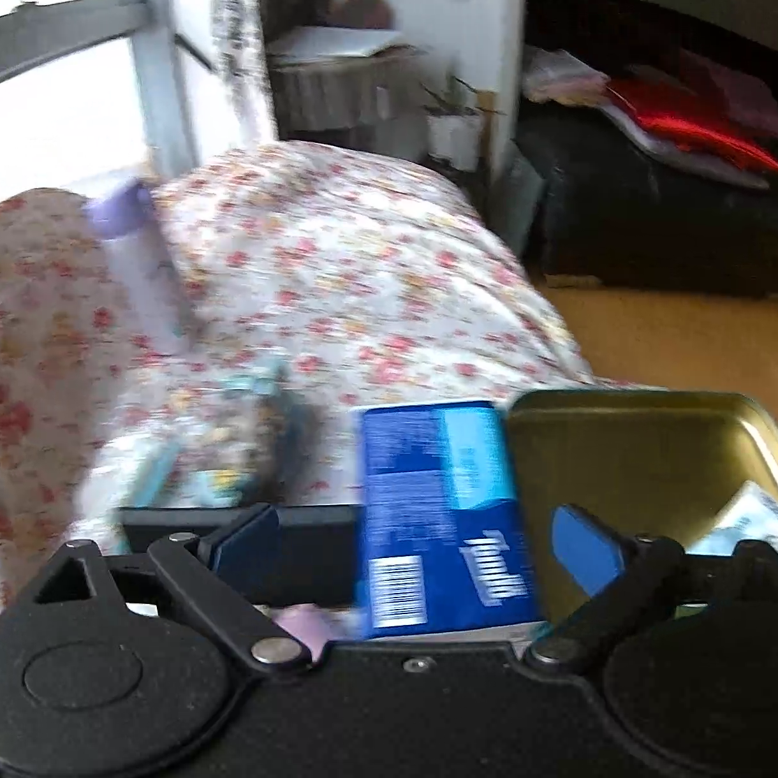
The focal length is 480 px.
In reality, the blue tissue pack at <444, 555> is 9.0 centimeters wide.
The straight-line distance between the floral cloth at <352, 264> and the blue tissue pack at <444, 555> is 38.0 centimeters.
For the floral cloth at <352, 264> versus the blue tissue pack at <444, 555>, closer to the camera is the blue tissue pack.
